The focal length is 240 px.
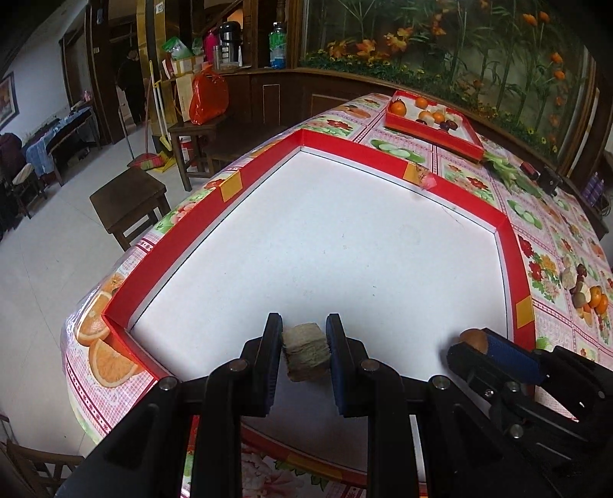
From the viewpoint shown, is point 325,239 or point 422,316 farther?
point 325,239

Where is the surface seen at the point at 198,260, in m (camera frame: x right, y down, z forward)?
(-0.064, 0.001, 0.134)

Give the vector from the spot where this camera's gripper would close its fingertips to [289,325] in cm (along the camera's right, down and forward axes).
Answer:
(-0.7, -0.2, -1.6)

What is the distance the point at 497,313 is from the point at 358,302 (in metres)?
0.11

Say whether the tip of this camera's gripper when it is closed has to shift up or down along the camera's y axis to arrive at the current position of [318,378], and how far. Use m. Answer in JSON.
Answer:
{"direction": "down", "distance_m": 0.020}

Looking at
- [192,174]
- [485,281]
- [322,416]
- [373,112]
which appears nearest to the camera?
[322,416]

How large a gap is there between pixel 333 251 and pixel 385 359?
0.07 meters

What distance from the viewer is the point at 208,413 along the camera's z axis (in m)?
0.05

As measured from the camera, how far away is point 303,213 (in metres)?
0.17

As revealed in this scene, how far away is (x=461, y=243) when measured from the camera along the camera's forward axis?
164 mm

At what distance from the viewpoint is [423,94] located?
0.77 metres

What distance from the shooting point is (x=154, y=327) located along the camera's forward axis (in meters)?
0.11

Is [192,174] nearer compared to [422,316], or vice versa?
[422,316]

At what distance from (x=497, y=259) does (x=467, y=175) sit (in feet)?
0.53

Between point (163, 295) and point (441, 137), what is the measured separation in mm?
398

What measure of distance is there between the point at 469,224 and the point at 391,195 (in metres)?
0.08

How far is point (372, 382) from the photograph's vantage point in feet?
0.21

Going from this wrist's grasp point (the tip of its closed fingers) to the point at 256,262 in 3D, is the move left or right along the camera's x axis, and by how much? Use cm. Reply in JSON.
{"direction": "left", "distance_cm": 2.7}

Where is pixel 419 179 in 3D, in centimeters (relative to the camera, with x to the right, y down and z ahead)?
(10.3, -7.1, 18.3)

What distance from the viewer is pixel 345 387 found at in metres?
0.06

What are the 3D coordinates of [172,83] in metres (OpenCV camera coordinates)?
(-0.828, -1.109, 1.002)

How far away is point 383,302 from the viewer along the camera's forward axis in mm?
126

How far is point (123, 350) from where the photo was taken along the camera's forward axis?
0.313 ft

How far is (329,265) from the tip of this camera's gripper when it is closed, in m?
0.04

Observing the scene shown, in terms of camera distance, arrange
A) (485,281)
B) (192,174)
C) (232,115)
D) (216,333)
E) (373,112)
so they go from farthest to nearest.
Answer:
(192,174)
(232,115)
(373,112)
(485,281)
(216,333)

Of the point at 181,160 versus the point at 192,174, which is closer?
the point at 181,160

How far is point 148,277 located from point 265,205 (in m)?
0.10
